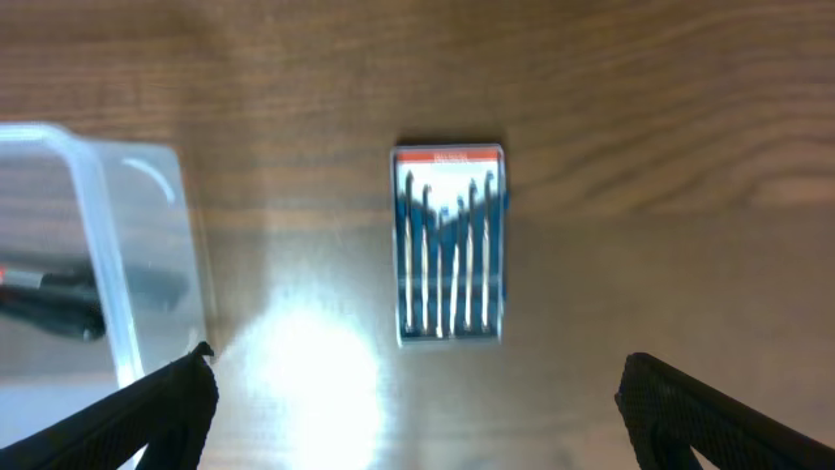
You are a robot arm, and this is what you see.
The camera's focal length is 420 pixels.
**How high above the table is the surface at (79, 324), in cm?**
Approx. 2.1 centimeters

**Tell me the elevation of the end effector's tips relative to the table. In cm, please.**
Approx. 19.2 centimeters

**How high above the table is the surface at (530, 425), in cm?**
Approx. 0.0 centimeters

